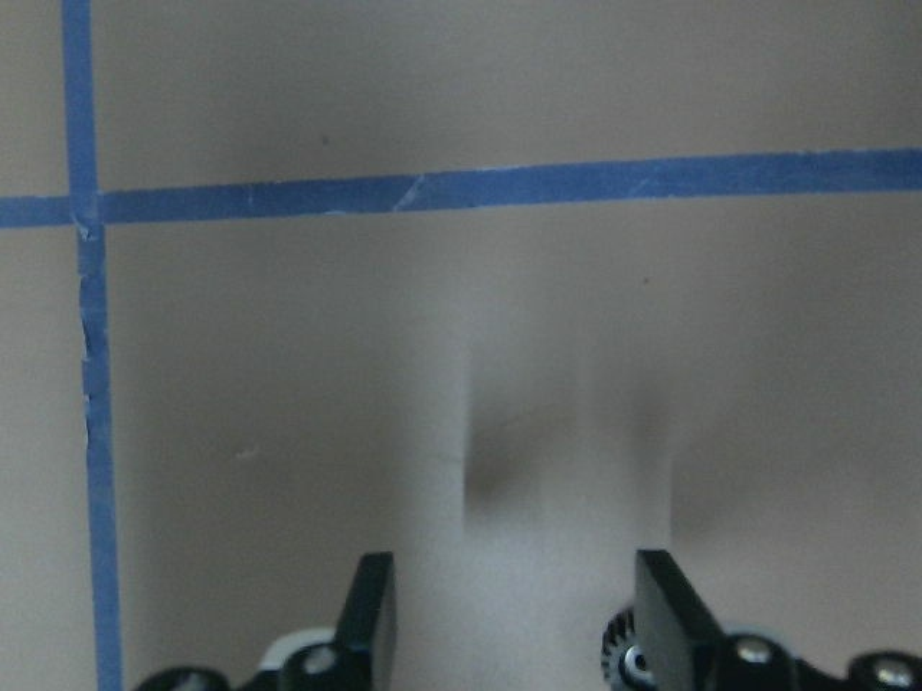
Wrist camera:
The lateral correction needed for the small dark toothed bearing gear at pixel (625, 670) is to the right.
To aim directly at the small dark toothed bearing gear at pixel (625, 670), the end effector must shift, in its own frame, down.
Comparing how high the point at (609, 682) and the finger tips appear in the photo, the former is lower.
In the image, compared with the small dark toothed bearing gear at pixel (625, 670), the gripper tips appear higher.
